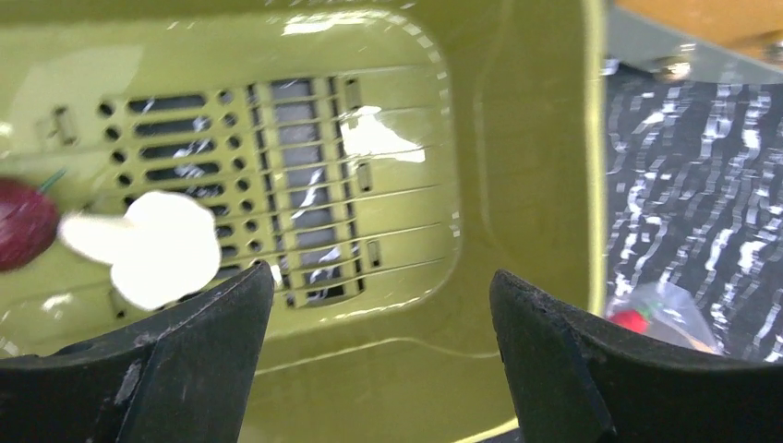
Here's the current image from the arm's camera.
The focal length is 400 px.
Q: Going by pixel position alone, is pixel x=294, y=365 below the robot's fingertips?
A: Yes.
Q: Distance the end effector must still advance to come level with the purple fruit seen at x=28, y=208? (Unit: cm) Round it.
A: 7 centimetres from the fingertips.
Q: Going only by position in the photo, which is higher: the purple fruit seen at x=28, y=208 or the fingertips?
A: The purple fruit seen at x=28, y=208 is higher in the photo.
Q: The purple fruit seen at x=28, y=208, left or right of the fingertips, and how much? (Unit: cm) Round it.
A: Estimate: 21 centimetres to the left.
